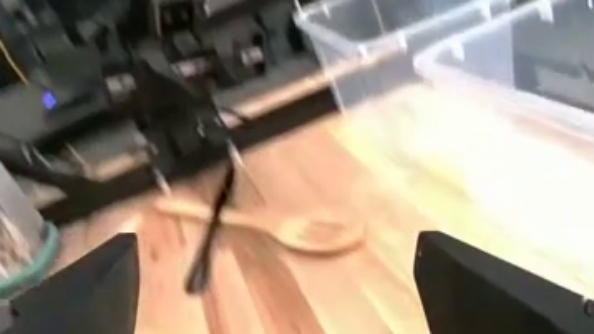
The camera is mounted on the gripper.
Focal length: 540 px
How far laterally do the gripper fingers have to travel to be aligned with the wooden spoon @ (316, 235)? No need to be exact.
0.07 metres to the right, roughly.
What's the remaining forward stroke to the wooden spoon @ (316, 235)? No need to be exact.
0.38 metres in the pointing direction.
